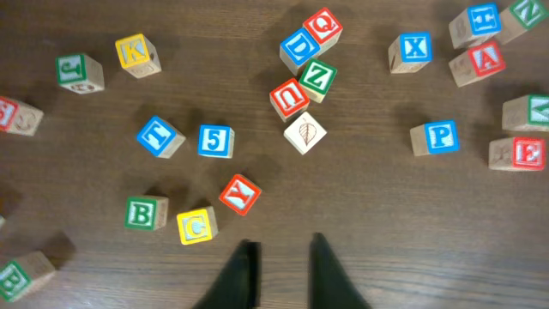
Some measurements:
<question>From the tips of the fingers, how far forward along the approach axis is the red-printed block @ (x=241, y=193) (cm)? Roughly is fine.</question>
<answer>Around 16 cm.</answer>
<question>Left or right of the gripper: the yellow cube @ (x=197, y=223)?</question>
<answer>Left.</answer>
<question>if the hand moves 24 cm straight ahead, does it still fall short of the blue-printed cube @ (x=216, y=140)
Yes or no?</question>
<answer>No.</answer>
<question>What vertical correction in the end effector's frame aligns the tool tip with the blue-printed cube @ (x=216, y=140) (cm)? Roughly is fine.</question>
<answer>Down 4 cm.</answer>
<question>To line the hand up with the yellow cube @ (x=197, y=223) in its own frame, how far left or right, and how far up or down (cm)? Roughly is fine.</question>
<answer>Left 7 cm, down 11 cm.</answer>
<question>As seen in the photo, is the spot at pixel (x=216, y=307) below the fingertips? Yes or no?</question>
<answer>Yes.</answer>
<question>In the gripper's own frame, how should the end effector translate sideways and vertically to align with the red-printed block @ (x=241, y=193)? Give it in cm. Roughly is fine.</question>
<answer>Left 3 cm, down 8 cm.</answer>
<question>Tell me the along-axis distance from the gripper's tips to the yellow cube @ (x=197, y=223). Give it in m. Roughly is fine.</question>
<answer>Around 0.14 m.</answer>
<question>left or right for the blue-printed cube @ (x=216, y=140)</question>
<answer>Left.</answer>
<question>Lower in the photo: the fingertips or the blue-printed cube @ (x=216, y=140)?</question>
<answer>The fingertips.</answer>
